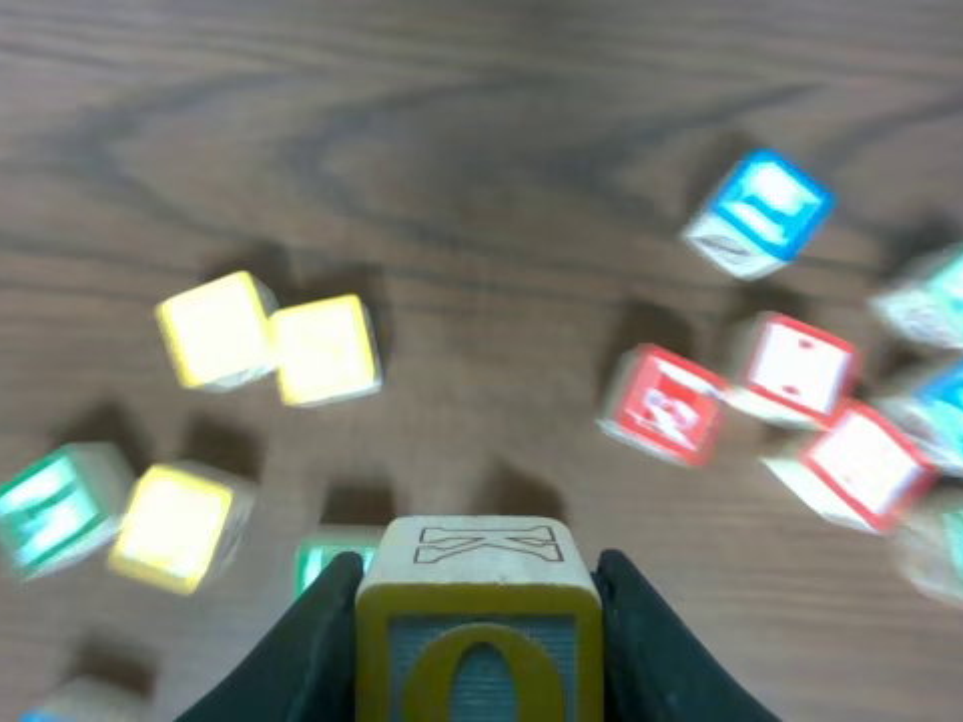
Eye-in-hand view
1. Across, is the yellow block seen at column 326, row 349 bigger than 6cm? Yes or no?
No.
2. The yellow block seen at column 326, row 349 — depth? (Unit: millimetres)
213mm.
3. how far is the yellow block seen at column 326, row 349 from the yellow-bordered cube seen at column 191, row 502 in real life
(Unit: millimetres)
65mm.
